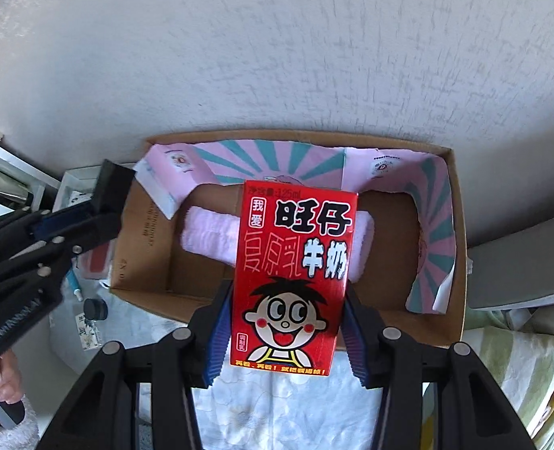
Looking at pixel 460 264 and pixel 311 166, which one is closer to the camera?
pixel 460 264

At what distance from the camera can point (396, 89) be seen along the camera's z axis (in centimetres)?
14.9

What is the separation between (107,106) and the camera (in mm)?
194

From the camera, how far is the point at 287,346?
9.6 centimetres

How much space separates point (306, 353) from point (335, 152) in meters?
0.166

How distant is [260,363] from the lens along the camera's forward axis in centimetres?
9.7

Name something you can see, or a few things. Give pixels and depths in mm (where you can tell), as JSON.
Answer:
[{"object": "red milk carton", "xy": [293, 272], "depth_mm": 99}, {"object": "box", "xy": [460, 231], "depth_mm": 153}, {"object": "grey chair", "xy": [534, 255]}]

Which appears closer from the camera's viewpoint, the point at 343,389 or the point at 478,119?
the point at 478,119

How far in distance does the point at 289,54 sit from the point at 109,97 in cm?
18.1

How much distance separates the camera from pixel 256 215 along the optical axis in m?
0.102

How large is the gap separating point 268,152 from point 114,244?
0.181m

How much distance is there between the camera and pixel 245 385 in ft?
0.810

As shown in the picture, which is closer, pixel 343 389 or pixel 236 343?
pixel 236 343

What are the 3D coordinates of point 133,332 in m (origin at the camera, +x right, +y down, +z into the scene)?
(-0.211, 0.158, 0.294)

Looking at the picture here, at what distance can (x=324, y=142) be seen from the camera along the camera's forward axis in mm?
211

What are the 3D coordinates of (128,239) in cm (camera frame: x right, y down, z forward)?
(-15.6, 1.5, 22.5)

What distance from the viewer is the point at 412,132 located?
0.614 ft

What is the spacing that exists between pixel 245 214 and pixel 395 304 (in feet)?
0.684
